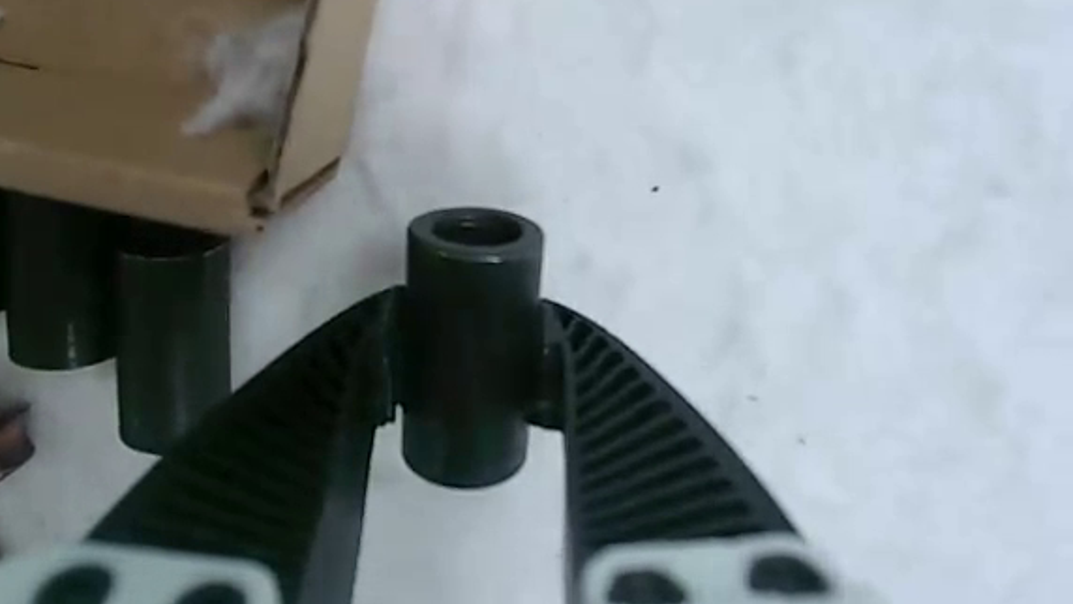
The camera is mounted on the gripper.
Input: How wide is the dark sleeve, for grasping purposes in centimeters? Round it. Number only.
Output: 2
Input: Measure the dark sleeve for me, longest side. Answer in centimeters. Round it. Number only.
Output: 4
